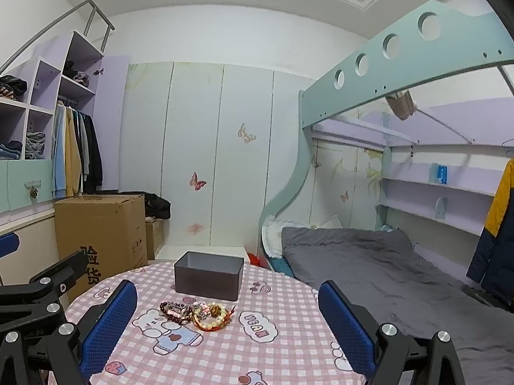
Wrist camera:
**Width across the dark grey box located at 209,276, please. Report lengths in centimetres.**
14.5 centimetres

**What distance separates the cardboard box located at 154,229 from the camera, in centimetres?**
142.6 centimetres

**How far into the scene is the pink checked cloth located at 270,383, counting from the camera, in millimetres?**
244 millimetres

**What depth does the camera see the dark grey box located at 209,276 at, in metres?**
0.461 metres

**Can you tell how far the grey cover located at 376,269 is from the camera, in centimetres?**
102.3 centimetres

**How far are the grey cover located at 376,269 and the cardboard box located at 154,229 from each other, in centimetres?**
136.7 centimetres

